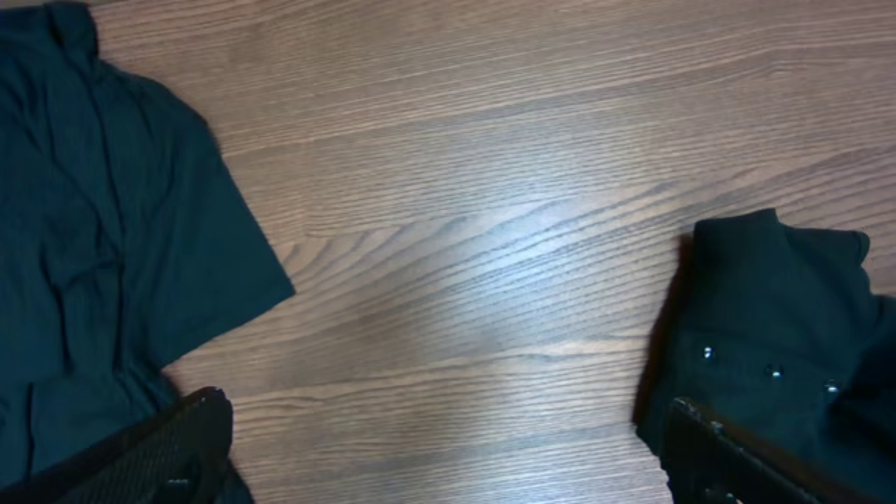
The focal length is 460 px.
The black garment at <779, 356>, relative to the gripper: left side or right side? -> right
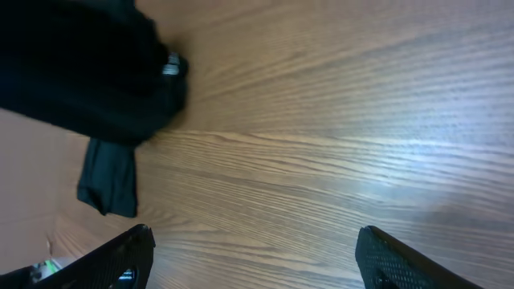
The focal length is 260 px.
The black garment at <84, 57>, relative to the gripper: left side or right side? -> left
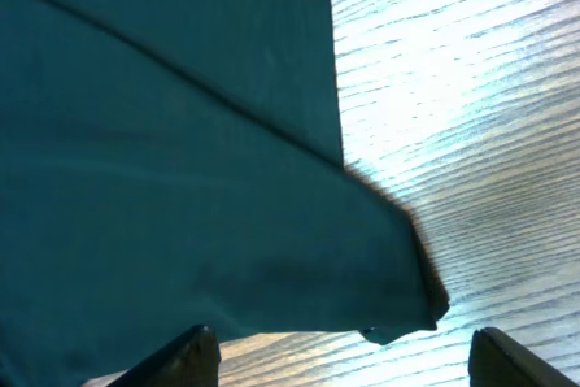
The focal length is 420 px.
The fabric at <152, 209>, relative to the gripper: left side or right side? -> left
